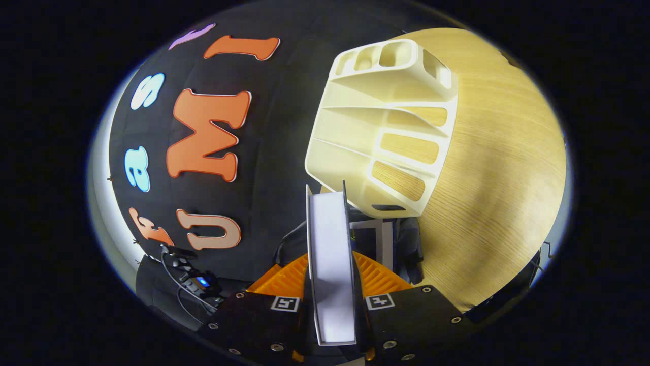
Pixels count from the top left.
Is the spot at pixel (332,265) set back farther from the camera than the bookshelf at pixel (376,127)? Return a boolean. False
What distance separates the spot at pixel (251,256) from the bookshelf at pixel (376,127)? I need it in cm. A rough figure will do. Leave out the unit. 86
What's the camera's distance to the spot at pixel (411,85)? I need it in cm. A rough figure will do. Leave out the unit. 21
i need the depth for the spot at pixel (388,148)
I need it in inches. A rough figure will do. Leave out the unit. 15
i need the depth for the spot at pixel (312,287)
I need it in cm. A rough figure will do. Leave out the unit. 9
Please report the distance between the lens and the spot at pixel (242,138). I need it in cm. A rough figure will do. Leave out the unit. 49
